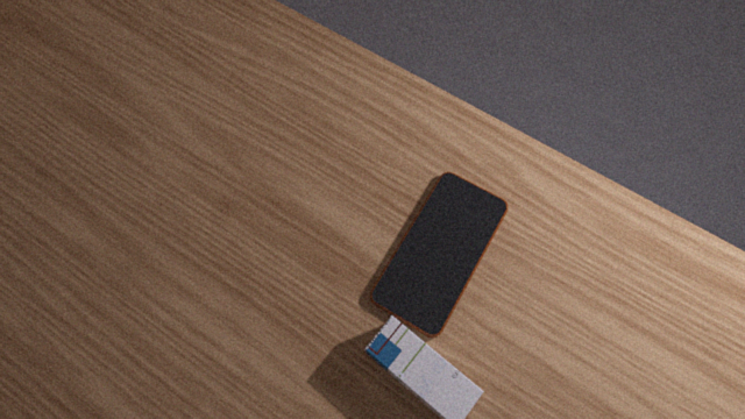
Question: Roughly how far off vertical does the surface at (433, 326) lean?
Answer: 89°

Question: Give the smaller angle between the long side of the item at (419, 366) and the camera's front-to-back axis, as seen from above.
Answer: 48°

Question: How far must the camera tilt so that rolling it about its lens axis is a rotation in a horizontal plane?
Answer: 21°

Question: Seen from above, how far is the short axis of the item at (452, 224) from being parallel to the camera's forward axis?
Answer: 59°

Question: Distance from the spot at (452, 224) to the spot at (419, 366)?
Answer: 13.9 cm

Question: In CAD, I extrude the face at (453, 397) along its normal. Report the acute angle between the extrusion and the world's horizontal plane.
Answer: 90°

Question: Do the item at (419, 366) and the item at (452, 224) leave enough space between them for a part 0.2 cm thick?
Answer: yes

